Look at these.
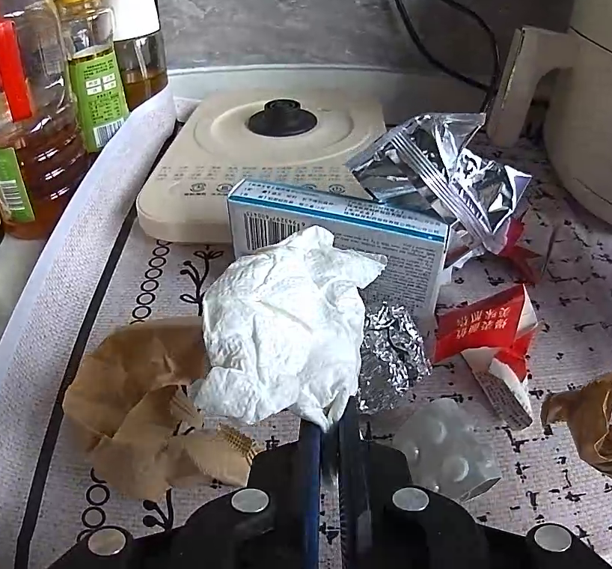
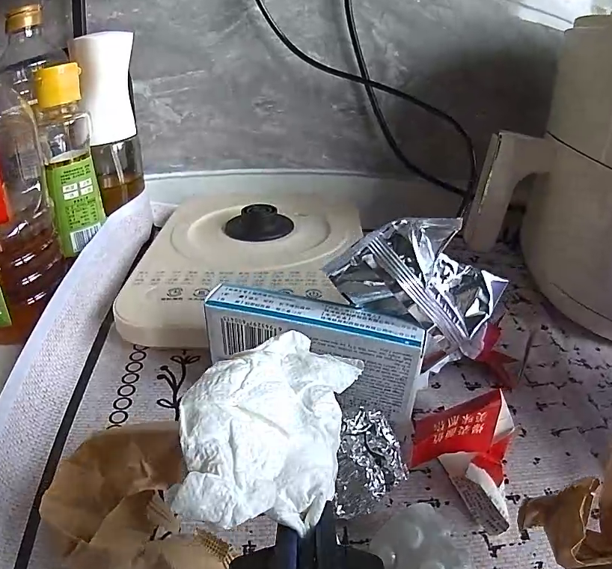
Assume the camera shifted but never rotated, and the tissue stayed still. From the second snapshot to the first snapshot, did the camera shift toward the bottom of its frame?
Yes

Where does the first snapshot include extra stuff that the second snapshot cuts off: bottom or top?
Bottom

